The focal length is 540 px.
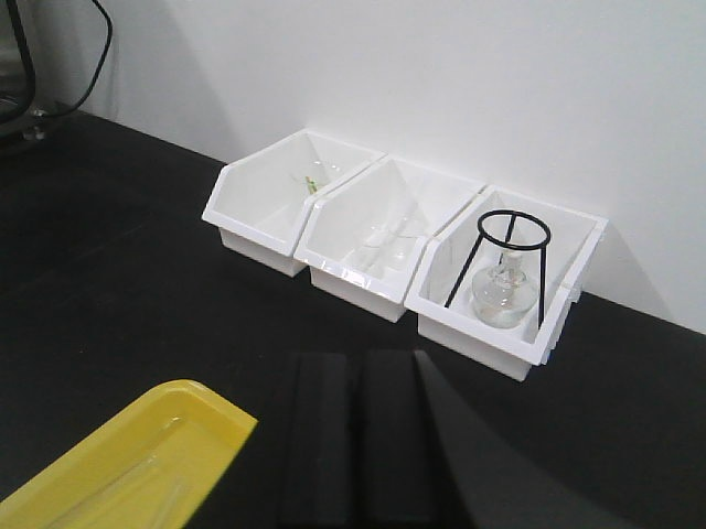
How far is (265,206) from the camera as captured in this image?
84.2 centimetres

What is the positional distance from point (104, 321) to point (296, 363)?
0.624 m

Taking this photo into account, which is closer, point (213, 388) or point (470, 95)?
point (213, 388)

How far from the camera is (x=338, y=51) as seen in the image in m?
0.790

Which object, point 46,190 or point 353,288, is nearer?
point 353,288

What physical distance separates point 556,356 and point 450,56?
0.394m

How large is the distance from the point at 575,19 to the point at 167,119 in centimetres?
76.5

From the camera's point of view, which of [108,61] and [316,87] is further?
[108,61]

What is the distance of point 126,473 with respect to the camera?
1.633ft

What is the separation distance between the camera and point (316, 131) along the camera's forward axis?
2.890 ft

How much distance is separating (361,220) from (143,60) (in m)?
0.567

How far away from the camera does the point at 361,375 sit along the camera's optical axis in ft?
0.342

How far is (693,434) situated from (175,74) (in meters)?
0.946

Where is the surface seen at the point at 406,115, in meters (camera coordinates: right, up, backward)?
(0.077, 0.190, -0.776)

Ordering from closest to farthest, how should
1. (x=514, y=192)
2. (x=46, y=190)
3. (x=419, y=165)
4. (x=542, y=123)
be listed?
(x=542, y=123)
(x=514, y=192)
(x=419, y=165)
(x=46, y=190)

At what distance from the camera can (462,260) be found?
665mm

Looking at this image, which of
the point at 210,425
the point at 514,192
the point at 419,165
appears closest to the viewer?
the point at 210,425

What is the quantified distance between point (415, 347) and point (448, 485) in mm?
579

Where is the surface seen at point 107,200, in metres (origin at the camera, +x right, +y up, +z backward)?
(-0.402, 0.079, -0.901)

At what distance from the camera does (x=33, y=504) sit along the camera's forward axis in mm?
442

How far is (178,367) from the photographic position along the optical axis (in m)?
0.600

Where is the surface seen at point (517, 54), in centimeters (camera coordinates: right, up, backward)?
(19.8, 23.2, -65.7)

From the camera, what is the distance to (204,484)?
48.9 centimetres
